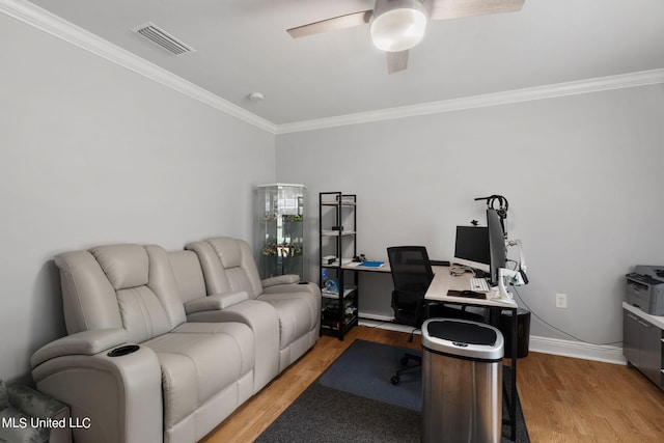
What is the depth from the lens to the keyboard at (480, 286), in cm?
241.0
